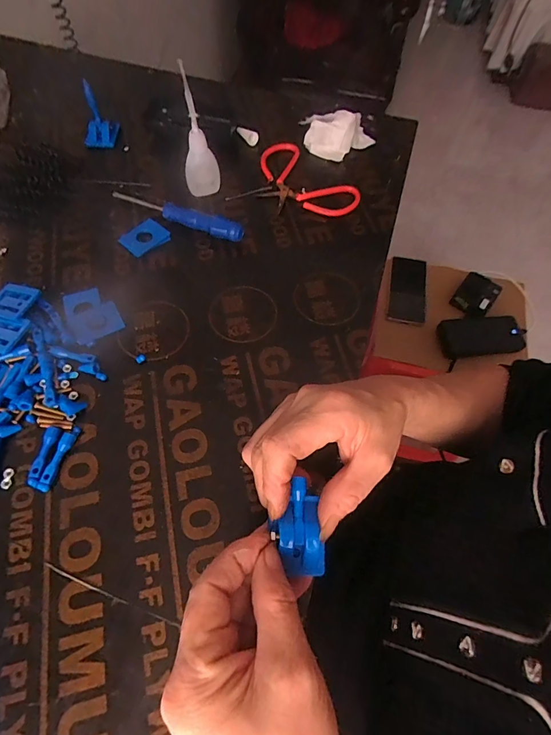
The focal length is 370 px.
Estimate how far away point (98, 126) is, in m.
0.41
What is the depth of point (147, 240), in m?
0.38
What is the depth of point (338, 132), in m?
0.43
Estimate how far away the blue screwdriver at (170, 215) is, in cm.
38.9
